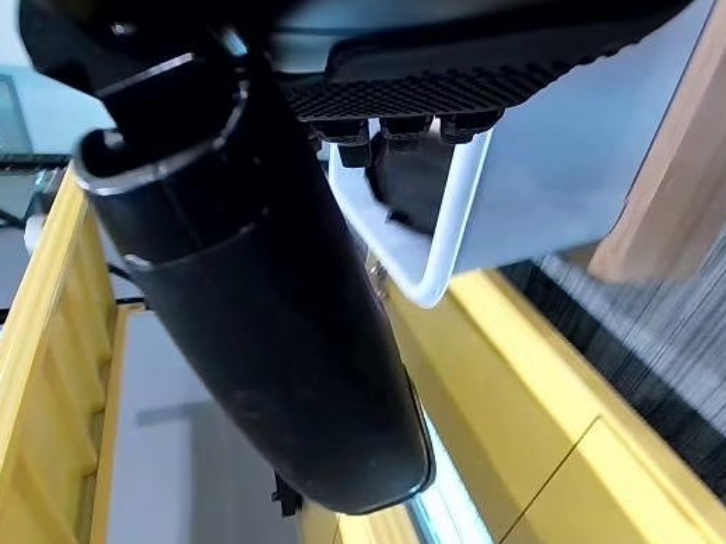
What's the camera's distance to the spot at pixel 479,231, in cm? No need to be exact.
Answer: 46 cm
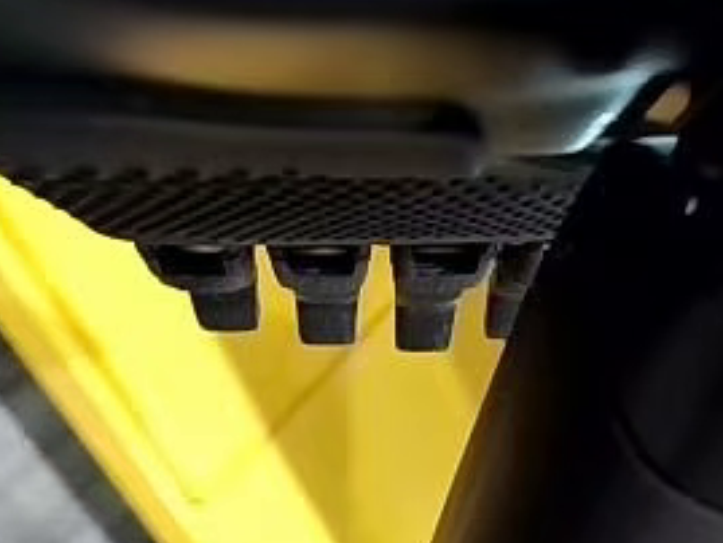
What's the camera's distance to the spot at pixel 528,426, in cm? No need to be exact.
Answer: 6 cm
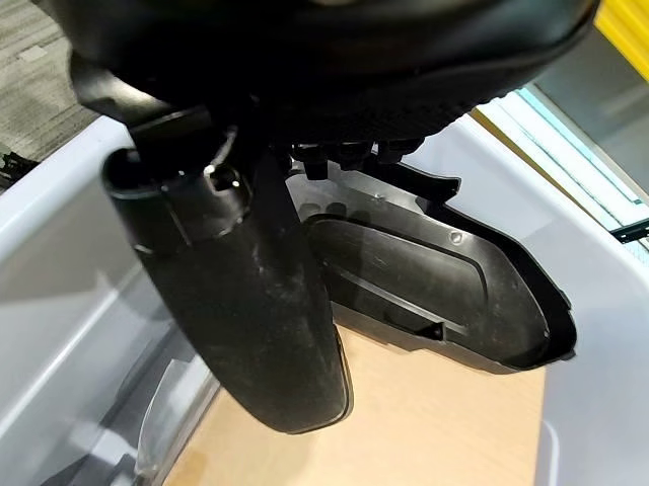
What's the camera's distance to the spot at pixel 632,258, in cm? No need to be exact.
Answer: 24 cm
